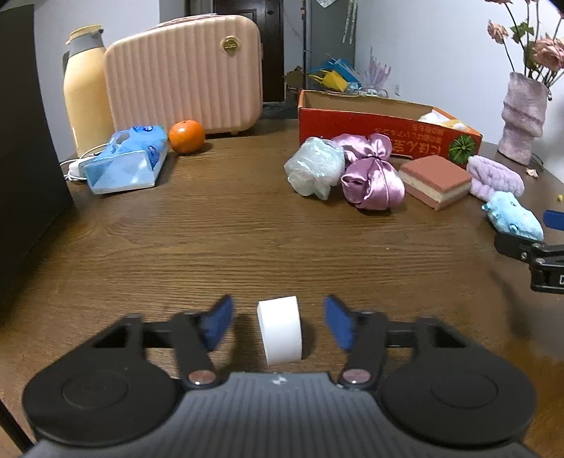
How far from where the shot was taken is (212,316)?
0.105m

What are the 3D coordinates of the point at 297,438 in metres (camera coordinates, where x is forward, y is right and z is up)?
(0.039, 0.003, -0.040)

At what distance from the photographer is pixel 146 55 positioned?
356 millimetres

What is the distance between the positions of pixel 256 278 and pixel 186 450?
17.0cm

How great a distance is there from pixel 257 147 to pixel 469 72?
1.160 metres

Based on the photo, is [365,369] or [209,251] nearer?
[365,369]

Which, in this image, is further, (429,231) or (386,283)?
(429,231)

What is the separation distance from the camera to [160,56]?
1.195 ft

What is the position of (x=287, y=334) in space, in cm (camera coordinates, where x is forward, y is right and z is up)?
(13.4, 0.3, -5.6)

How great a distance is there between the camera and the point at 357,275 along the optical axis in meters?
0.204

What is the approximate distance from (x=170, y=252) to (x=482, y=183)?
1.332 ft

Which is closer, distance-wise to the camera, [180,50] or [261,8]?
[180,50]

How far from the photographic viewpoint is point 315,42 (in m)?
2.376

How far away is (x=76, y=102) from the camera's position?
390 millimetres

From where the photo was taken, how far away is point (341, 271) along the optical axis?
20.8 cm

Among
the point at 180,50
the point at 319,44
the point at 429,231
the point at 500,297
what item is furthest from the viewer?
the point at 319,44

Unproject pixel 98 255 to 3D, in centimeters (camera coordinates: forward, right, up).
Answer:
(22.2, -18.7, -2.6)

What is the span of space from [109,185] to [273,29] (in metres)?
4.679

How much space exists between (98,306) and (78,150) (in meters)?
0.501

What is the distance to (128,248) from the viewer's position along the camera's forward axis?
9.07 inches

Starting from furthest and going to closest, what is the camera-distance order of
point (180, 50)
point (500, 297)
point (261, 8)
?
point (261, 8) → point (180, 50) → point (500, 297)

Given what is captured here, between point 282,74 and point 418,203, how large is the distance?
4.673 metres

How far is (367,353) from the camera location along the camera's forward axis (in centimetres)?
7.0
